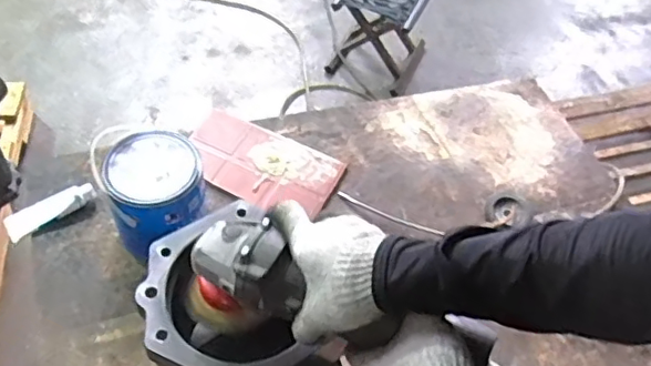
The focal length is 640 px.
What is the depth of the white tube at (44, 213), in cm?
108.7
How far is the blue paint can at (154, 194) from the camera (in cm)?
102.3
